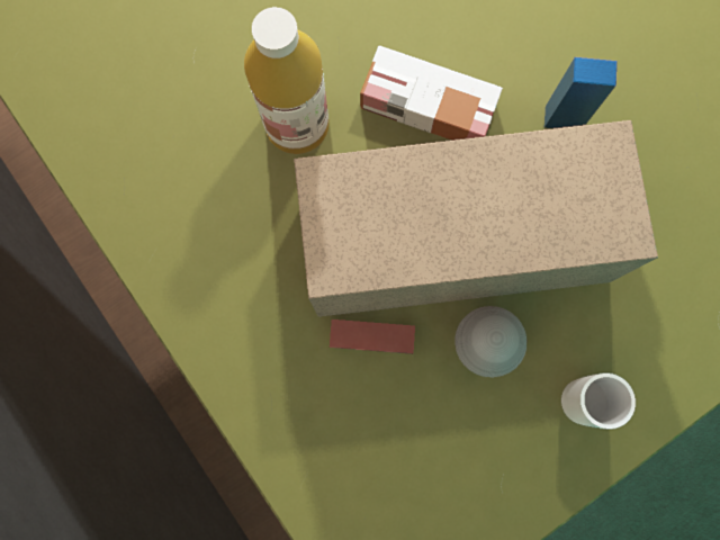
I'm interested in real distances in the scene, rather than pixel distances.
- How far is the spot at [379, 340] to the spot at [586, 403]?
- 17.7 centimetres.
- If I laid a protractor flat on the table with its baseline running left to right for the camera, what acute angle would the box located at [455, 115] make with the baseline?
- 20°.
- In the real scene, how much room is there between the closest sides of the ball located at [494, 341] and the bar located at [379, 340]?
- 3.5 centimetres.
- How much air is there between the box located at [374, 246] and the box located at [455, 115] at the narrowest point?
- 2.6 centimetres.
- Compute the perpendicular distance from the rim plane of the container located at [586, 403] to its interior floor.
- 5.4 centimetres.
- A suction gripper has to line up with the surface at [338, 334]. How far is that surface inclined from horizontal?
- 0°.
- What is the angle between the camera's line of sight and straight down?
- 11°.
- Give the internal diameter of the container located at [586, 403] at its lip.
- 3.5 centimetres.
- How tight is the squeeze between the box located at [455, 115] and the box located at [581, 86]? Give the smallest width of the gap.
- 4.4 centimetres.
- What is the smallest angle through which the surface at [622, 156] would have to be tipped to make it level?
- 0°.
